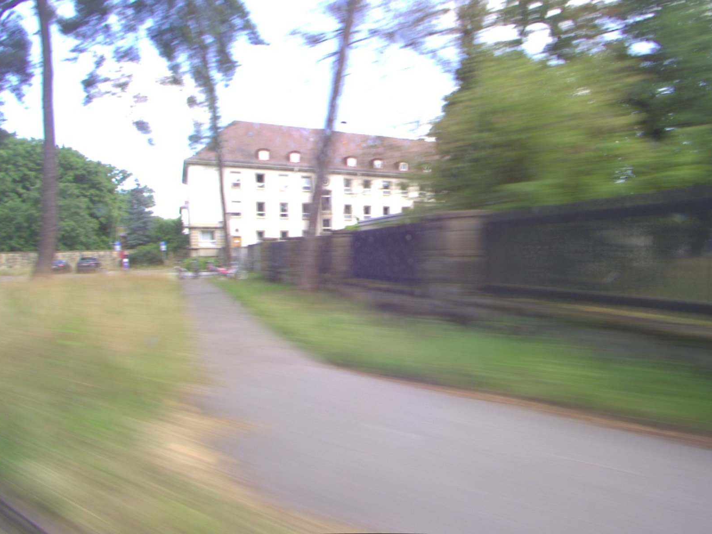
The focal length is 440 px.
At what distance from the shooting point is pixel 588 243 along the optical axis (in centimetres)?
537

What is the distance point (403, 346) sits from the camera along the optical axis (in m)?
5.71

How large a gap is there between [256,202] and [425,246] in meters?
49.9

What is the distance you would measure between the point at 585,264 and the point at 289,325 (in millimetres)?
4827

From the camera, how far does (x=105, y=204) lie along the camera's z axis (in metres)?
81.0

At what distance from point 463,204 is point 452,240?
3700 mm

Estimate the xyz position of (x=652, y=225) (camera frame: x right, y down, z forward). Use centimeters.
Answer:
(321, -43, 462)

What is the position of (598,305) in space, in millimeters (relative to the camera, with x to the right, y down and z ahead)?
(2992, 458, 5272)

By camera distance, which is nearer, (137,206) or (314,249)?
(314,249)

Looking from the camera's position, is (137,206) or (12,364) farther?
(137,206)

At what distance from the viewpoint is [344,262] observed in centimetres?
1326

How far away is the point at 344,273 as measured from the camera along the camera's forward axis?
13260mm

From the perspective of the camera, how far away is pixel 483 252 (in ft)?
24.1

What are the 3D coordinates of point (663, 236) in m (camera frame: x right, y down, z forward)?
(3.27, -0.30, 4.53)

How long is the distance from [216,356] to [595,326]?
505 centimetres

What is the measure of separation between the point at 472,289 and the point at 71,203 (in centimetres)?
6820

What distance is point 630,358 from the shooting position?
4.46 m

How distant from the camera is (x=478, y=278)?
7.48m

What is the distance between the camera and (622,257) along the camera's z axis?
4950 mm

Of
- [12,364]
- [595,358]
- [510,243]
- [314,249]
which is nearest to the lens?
[12,364]

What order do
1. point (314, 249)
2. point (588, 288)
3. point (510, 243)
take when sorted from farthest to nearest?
point (314, 249), point (510, 243), point (588, 288)

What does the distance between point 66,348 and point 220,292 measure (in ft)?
37.4

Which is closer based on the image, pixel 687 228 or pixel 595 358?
pixel 687 228
